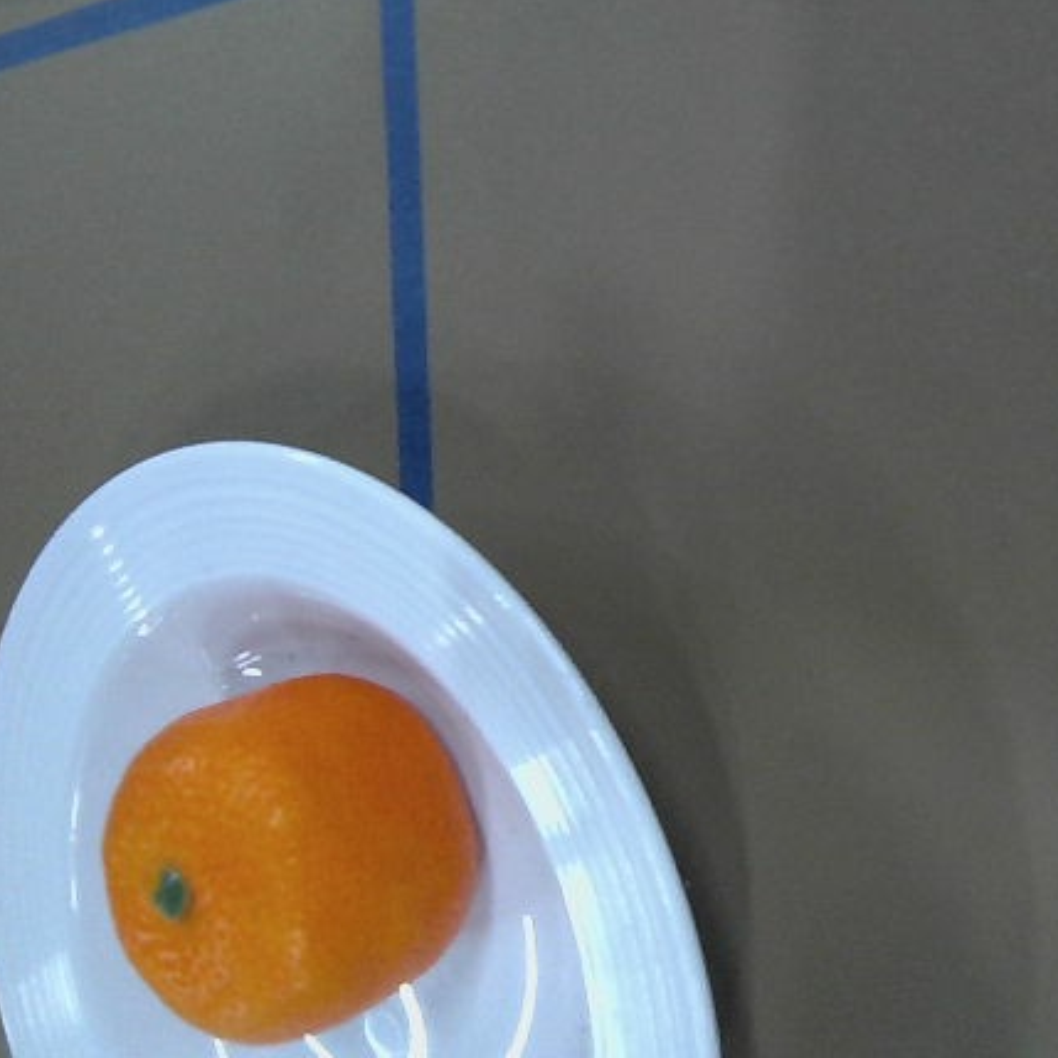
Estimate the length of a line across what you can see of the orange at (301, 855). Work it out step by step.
True span ≈ 7.1 cm
Edge pixels: (115, 920), (464, 799)
Span in the image = √((464 - 115)² + (920 - 799)²) = 369 px
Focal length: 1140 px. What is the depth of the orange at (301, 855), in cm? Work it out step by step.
Distance = focal length · true span / span in the image = 1140 · 7.1 / 369 = 21.9 cm
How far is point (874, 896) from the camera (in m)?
0.207
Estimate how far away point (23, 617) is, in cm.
28.2
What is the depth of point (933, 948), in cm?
20.2
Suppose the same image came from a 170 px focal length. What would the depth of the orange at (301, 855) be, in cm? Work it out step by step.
Distance = focal length · true span / span in the image = 170 · 7.1 / 369 = 3.3 cm
